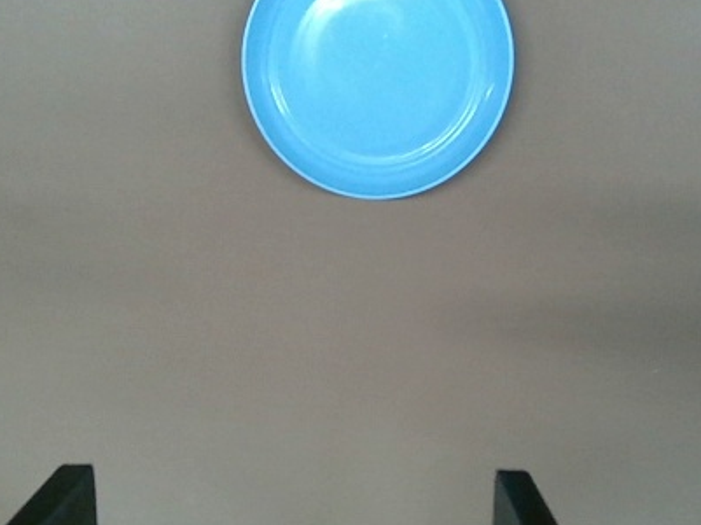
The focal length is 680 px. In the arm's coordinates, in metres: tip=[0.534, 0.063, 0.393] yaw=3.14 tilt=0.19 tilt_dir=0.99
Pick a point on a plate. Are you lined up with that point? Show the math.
Plate: at (381, 56)
Going straight down, the gripper lands at: (375, 183)
Error right in the image ~ 0.005 m
Error up in the image ~ 0.094 m
Image right, in the arm's axes = (cos(yaw), sin(yaw)) = (cos(3.14), sin(3.14)) = (-1.000, 0.002)
Image up, in the arm's axes = (-sin(yaw), cos(yaw)) = (-0.002, -1.000)
Move = error right * image right + error up * image up = 0.005 * (-1.000, 0.002) + 0.094 * (-0.002, -1.000) = (-0.005, -0.094) m
New position = tip + move = (0.534, 0.063) + (-0.005, -0.094) = (0.529, -0.031) m
Length of the move = sqrt((-0.005)**2 + (-0.094)**2) = 0.094 m
Lined up (within 0.02 m)? 0.094 >= 0.02, so no
